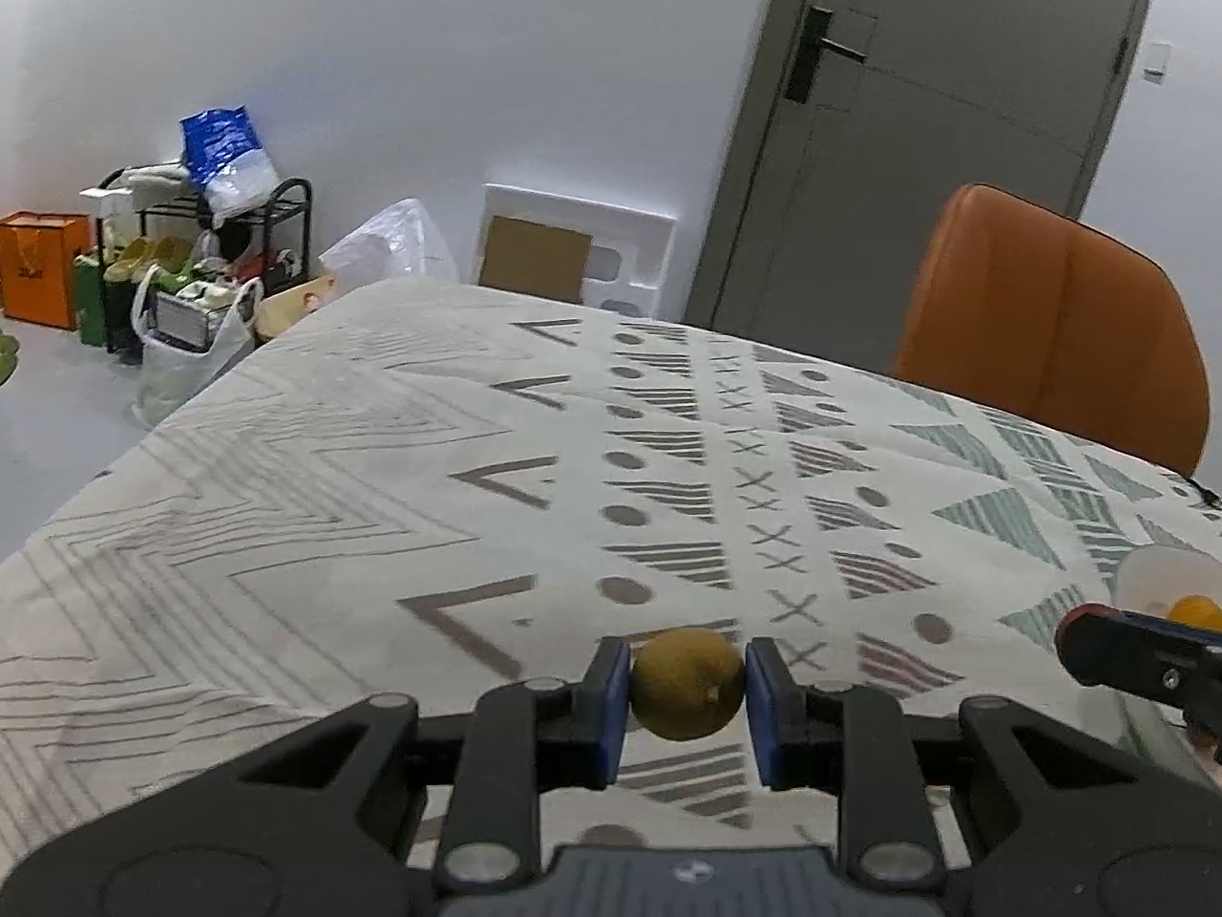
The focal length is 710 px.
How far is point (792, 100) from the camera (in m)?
1.427
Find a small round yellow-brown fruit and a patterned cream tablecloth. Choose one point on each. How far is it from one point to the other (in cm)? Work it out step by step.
Small round yellow-brown fruit: pixel (686, 682), depth ≈ 12.7 cm
Patterned cream tablecloth: pixel (336, 517), depth ≈ 24.3 cm
Difference in the image plane ≈ 13.5 cm
Depth difference = 24.3 - 12.7 = 11.6 cm
Distance = sqrt(difference in the image plane^2 + depth difference^2) = sqrt(13.5^2 + 11.6^2) = 17.8 cm
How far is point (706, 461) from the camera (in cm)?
34.5
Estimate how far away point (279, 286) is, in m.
1.487
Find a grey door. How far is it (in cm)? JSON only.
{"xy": [947, 68], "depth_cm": 136.5}
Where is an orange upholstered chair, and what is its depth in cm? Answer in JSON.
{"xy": [1052, 326], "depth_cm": 74.7}
